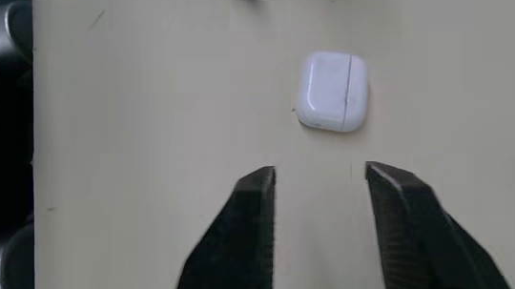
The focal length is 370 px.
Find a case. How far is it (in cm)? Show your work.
Pixel: (333, 91)
Edge pixels: (327, 129), (340, 52)
Size in pixels = √((340 − 327)² + (129 − 52)²) = 78 px
Real size ≈ 5.2 cm
Depth = focal length × real size ÷ size in pixels = 370 × 5.2 ÷ 78 = 24.7 cm
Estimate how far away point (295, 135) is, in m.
0.235
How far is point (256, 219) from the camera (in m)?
0.071
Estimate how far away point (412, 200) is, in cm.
7.2
